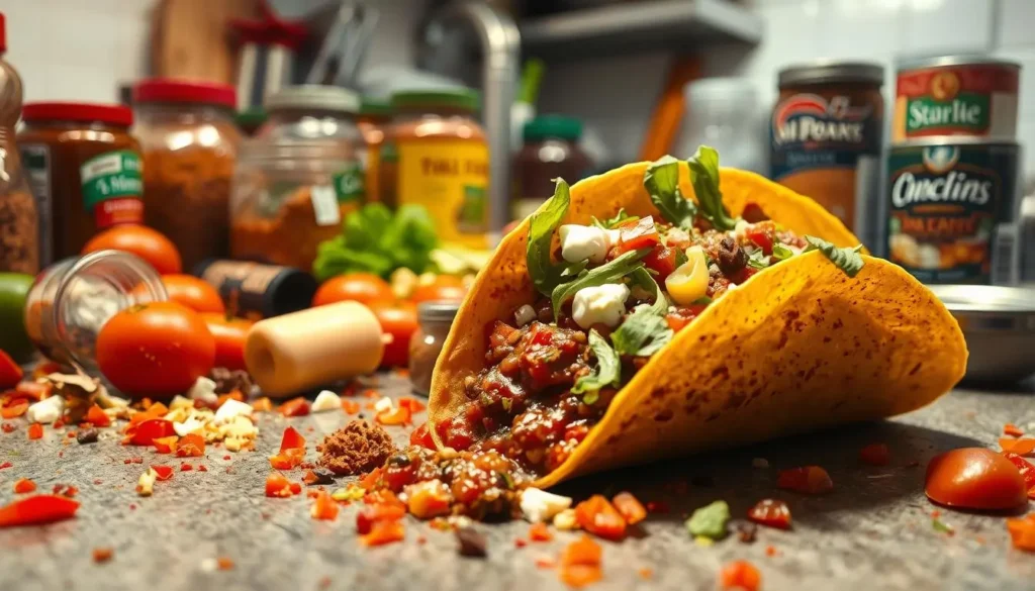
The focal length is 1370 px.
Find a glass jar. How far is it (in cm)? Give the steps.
Pixel: (187, 164)
Endpoints: (179, 81), (196, 263)
Size in the image = sqrt((196 - 179)^2 + (263 - 81)^2) = 183 px
Real size: about 13.6 cm
Depth = focal length * real size / size in the image = 1370 * 13.6 / 183 = 101.8 cm
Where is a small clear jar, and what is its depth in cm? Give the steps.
Pixel: (298, 176)
Endpoints: (263, 261), (334, 87)
Size in the image = sqrt((334 - 263)^2 + (261 - 87)^2) = 188 px
Real size: about 13.9 cm
Depth = focal length * real size / size in the image = 1370 * 13.9 / 188 = 101.3 cm
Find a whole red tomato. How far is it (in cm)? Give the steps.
Pixel: (156, 349)
Endpoints: (96, 354), (214, 345)
Size in the image = sqrt((214 - 96)^2 + (354 - 345)^2) = 118 px
Real size: about 6.7 cm
Depth = focal length * real size / size in the image = 1370 * 6.7 / 118 = 77.8 cm
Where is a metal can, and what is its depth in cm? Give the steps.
Pixel: (954, 210)
Endpoints: (938, 137), (970, 283)
Size in the image = sqrt((970 - 938)^2 + (283 - 137)^2) = 149 px
Real size: about 9.5 cm
Depth = focal length * real size / size in the image = 1370 * 9.5 / 149 = 87.3 cm
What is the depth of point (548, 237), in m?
0.671
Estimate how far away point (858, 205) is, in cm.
92.5
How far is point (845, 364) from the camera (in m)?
0.672
